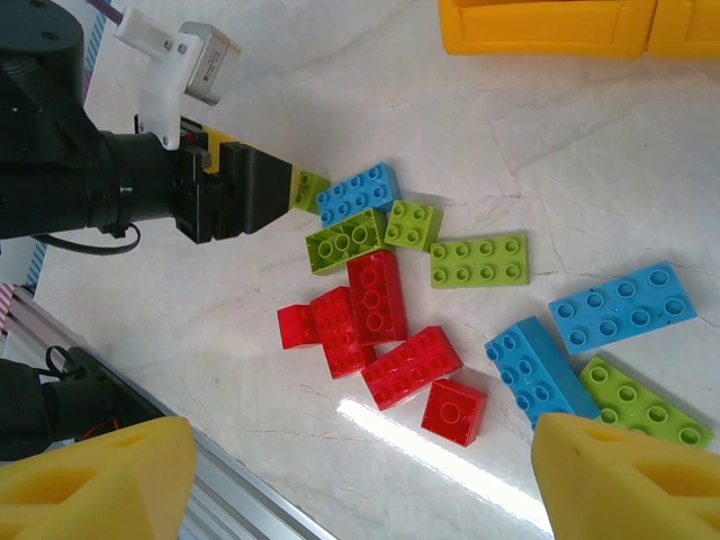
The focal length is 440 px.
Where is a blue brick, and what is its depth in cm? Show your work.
Location: (646, 300)
Endpoints: (613, 280), (631, 336)
Span in the image = sqrt((631 - 613)^2 + (336 - 280)^2) = 59 px
Physical span ≈ 3.1 cm
Distance from the camera = focal length * physical span / span in the image = 440 * 3.1 / 59 = 23.1 cm
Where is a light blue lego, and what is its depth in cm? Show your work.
Location: (374, 188)
Endpoints: (318, 203), (398, 184)
Span in the image = sqrt((398 - 318)^2 + (203 - 184)^2) = 82 px
Physical span ≈ 6.6 cm
Distance from the camera = focal length * physical span / span in the image = 440 * 6.6 / 82 = 35.4 cm
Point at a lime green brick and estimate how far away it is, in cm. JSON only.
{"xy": [353, 236], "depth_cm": 33.1}
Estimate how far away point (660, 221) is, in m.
0.25
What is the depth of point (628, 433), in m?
0.08
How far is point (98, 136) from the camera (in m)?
0.24
